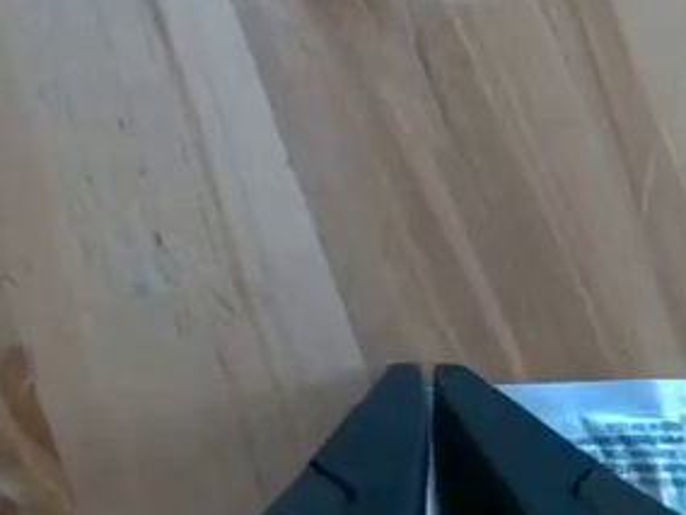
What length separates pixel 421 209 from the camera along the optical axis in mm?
111

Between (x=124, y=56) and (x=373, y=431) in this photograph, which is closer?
(x=373, y=431)

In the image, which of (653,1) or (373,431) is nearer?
(373,431)

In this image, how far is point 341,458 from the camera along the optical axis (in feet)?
0.251

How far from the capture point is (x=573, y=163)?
0.113m

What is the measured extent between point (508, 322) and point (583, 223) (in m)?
0.018

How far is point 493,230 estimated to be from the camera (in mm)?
112

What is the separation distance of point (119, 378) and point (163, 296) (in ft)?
0.041

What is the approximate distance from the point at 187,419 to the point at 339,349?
23 millimetres

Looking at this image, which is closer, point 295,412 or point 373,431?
point 373,431

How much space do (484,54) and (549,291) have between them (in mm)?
35

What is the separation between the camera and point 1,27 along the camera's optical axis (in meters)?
0.109

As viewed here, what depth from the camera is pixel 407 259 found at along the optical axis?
11.0 cm

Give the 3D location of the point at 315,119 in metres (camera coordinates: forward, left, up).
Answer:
(0.111, 0.004, 0.019)

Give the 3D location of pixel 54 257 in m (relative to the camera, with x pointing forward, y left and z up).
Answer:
(0.107, 0.039, 0.000)

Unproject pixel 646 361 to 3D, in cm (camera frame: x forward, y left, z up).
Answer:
(11.2, -4.4, -1.5)

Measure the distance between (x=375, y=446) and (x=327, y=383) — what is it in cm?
3.0

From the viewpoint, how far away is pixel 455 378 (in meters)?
0.099

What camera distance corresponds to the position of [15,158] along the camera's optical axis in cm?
10.8

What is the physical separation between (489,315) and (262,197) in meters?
0.036

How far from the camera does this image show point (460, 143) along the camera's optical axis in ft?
0.368
